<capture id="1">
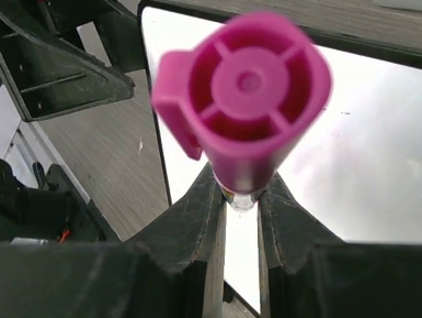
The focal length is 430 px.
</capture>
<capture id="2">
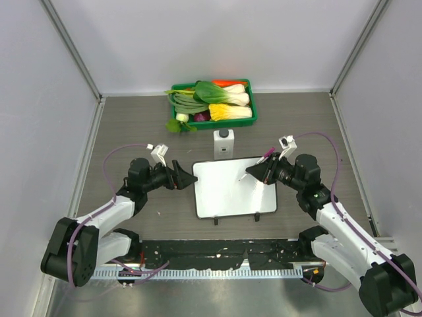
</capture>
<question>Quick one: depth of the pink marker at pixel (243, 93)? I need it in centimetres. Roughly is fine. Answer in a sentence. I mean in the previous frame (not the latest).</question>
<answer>The depth is 6 cm.</answer>
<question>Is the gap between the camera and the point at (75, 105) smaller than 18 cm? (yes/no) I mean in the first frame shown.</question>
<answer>No</answer>
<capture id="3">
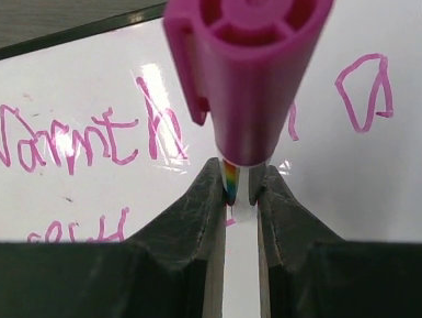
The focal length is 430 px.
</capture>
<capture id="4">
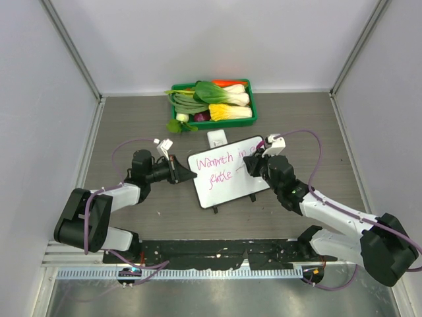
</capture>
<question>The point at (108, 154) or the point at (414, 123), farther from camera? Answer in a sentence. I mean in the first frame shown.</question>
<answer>That's the point at (108, 154).</answer>
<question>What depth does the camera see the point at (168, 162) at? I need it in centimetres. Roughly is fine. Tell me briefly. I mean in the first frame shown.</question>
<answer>34 cm from the camera.</answer>
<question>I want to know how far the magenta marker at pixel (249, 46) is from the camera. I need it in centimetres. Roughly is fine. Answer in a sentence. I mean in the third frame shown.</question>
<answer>The depth is 5 cm.</answer>
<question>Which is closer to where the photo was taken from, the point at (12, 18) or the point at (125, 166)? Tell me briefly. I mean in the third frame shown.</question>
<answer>The point at (125, 166), I think.</answer>
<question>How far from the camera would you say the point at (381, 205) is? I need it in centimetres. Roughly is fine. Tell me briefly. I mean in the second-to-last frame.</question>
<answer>17 cm from the camera.</answer>
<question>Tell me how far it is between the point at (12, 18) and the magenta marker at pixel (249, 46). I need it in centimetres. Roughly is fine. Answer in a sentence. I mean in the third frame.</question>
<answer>The distance is about 49 cm.</answer>
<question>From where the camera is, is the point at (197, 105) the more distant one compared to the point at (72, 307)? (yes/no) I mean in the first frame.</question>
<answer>Yes</answer>
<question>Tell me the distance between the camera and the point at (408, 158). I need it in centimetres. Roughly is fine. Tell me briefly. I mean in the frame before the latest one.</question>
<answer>Depth: 16 cm.</answer>
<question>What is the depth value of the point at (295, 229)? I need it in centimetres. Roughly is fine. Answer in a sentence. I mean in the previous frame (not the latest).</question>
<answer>Its depth is about 9 cm.</answer>
